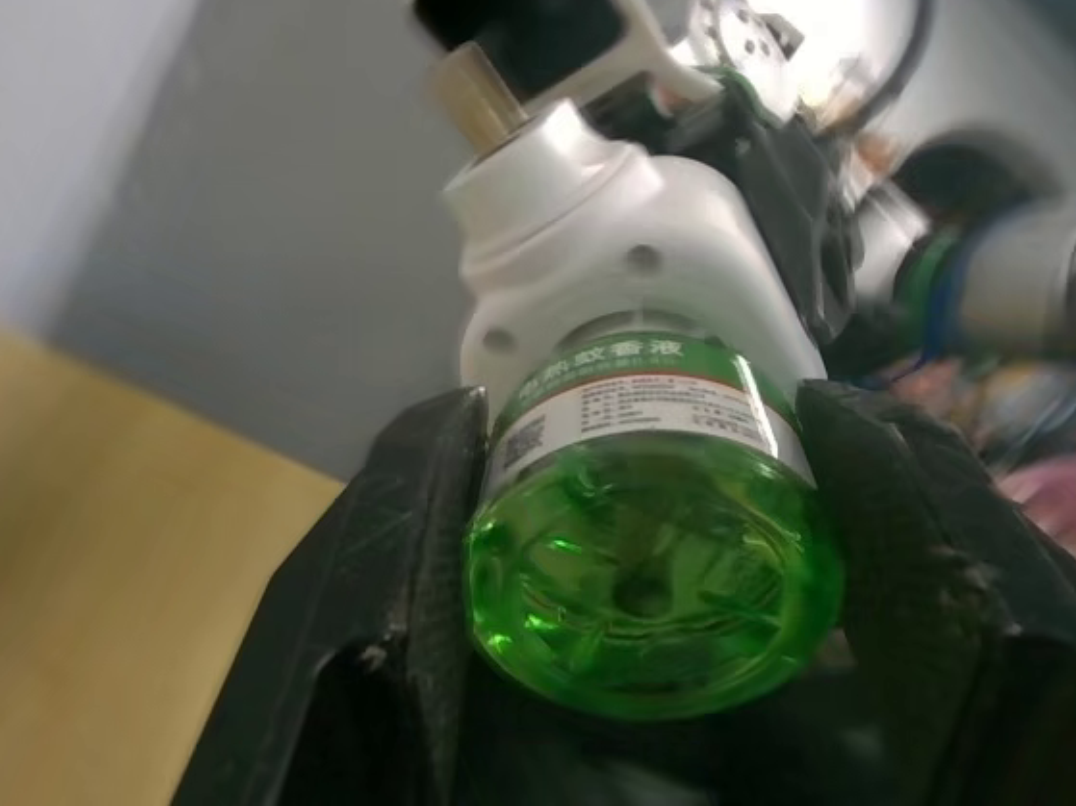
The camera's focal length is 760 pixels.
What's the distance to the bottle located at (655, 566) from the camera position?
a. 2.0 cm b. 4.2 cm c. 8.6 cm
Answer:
c. 8.6 cm
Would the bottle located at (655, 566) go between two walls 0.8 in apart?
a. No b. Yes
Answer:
a. No
